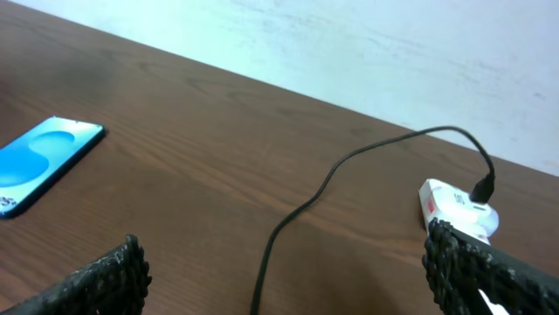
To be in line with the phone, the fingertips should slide 260 mm to the left.
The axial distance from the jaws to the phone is 210 mm.
